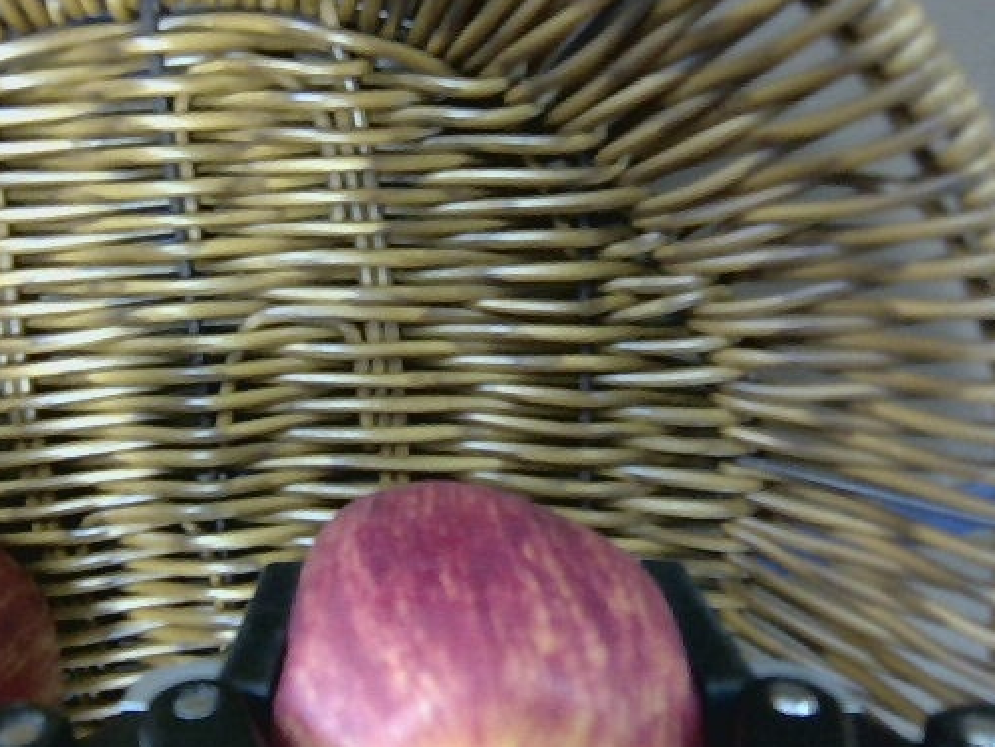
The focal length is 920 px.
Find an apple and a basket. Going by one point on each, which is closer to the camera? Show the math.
Apple: at (479, 644), depth ≈ 10.4 cm
Basket: at (213, 187), depth ≈ 15.0 cm
Depths: 10.4 < 15.0
Answer: apple
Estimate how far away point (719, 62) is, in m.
0.125
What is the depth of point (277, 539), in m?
0.164
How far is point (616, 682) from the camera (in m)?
0.105
